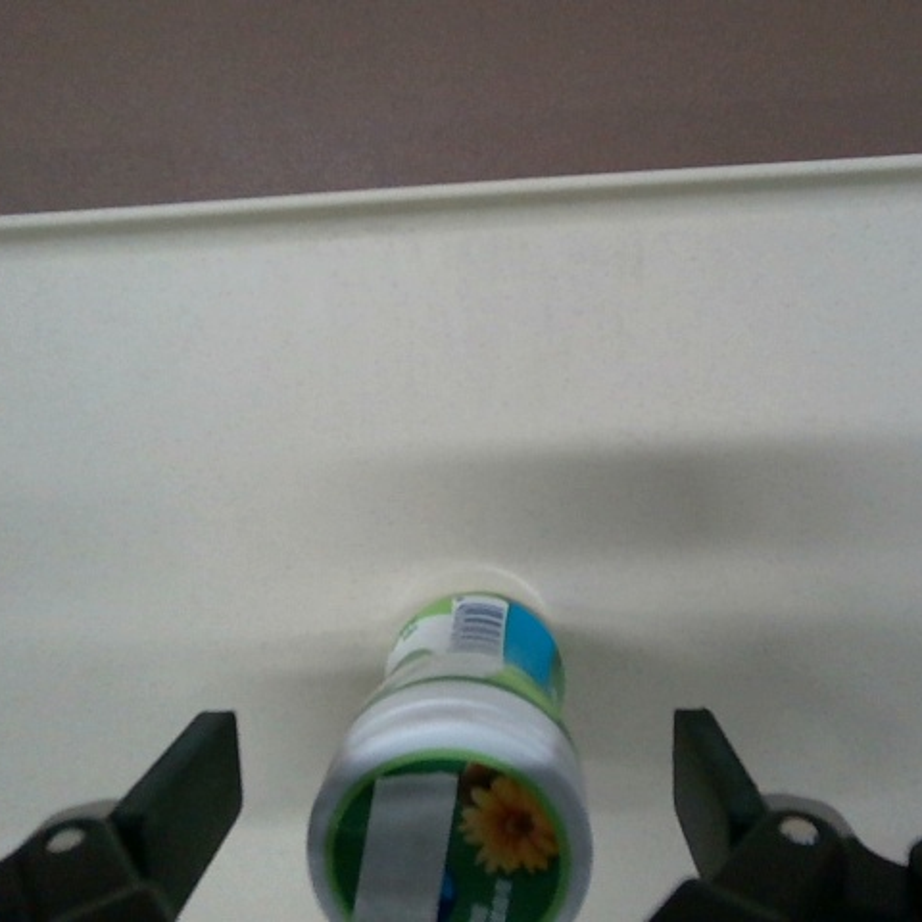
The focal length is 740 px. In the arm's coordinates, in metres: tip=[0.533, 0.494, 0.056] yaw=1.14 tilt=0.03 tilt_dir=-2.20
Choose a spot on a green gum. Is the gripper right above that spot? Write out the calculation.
Green gum: at (458, 769)
Going straight down, the gripper lands at: (459, 716)
Gap right in the image ≈ 0.001 m
Gap up in the image ≈ 0.000 m
Image right, in the arm's axes = (cos(yaw), sin(yaw)) = (cos(1.14), sin(1.14)) = (0.418, 0.909)
Image up, in the arm's axes = (-sin(yaw), cos(yaw)) = (-0.909, 0.418)
Move = gap right · image right + gap up · image up = 0.001 · (0.418, 0.909) + 0.000 · (-0.909, 0.418) = (0.000, 0.001) m
New position = tip + move = (0.533, 0.494) + (0.000, 0.001) = (0.533, 0.495) m
Length of the move = √(0.000² + 0.001²) = 0.001 m
Lined up (within 0.02 m)? 0.001 < 0.02, so yes
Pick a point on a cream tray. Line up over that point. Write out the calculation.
Cream tray: at (746, 385)
Going straight down, the gripper lands at: (459, 716)
Gap right in the image ≈ 0.076 m
Gap up in the image ≈ 0.067 m
Image right, in the arm's axes = (cos(yaw), sin(yaw)) = (cos(1.14), sin(1.14)) = (0.418, 0.909)
Image up, in the arm's axes = (-sin(yaw), cos(yaw)) = (-0.909, 0.418)
Move = gap right · image right + gap up · image up = 0.076 · (0.418, 0.909) + 0.067 · (-0.909, 0.418) = (-0.029, 0.097) m
New position = tip + move = (0.533, 0.494) + (-0.029, 0.097) = (0.504, 0.591) m
Length of the move = √((-0.029)² + 0.097²) = 0.101 m
Lined up before the move (within 0.02 m)? 0.101 ≥ 0.02, so no
